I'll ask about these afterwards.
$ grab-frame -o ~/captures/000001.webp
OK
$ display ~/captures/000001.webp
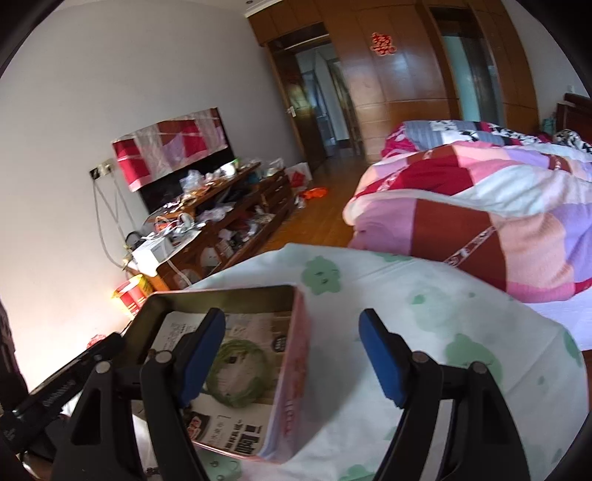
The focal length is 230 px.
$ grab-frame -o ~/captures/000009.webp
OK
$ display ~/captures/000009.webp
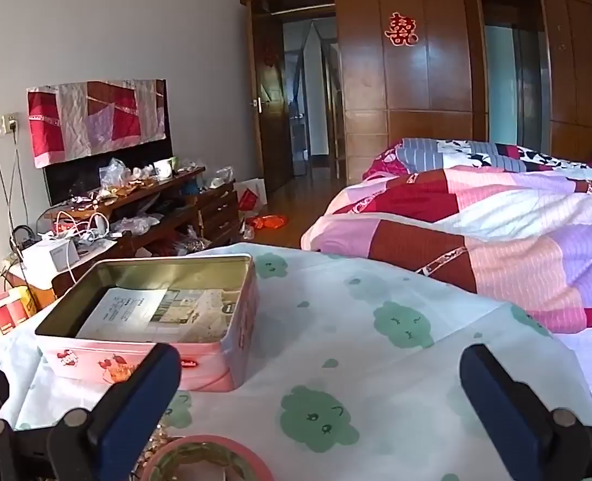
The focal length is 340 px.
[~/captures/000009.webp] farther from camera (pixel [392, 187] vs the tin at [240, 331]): Pixel [392, 187]
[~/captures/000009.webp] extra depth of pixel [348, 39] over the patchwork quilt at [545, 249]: 219.3cm
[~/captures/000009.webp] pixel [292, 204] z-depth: 305.0cm
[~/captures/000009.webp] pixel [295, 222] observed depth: 251.7cm
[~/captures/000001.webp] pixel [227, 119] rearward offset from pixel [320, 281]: 156.4cm
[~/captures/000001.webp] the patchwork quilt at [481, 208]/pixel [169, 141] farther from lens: Pixel [169, 141]
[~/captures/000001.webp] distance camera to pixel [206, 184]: 129.7cm
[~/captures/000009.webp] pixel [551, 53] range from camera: 184.3cm
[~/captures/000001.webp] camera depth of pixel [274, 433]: 9.6cm
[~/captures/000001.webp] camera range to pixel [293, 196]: 205.5cm
